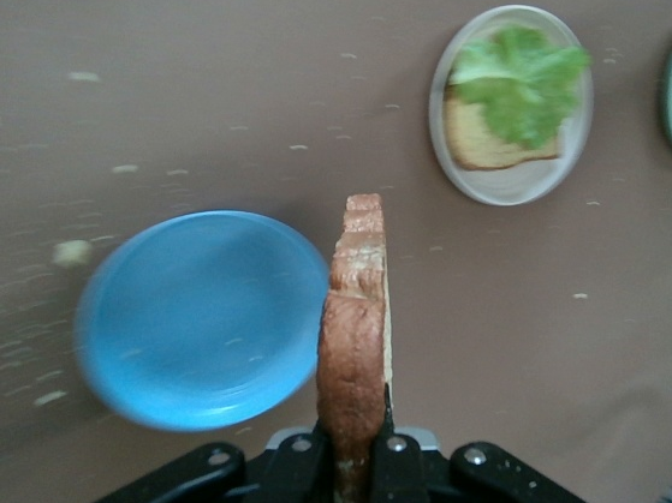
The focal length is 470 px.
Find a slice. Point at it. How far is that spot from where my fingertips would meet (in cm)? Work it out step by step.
Where the fingertips would meet: pixel (359, 408), depth ≈ 16.4 cm
Slice: pixel (355, 335), depth ≈ 11.6 cm
Ahead = object depth − fingertip depth = 11.6 − 16.4 = -4.8 cm
Right of the fingertips ≈ 0.2 cm
Down from the fingertips ≈ -3.7 cm
Total distance = √(ahead² + right² + down²) = √((-4.8)² + 0.2² + (-3.7)²) = 6.1 cm
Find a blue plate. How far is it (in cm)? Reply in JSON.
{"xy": [198, 318], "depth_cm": 40.7}
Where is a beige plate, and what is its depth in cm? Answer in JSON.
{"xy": [512, 185], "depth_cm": 51.1}
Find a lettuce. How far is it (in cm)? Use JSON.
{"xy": [519, 84], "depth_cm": 44.9}
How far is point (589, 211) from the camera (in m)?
0.58
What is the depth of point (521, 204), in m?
0.54
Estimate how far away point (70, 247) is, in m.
0.36
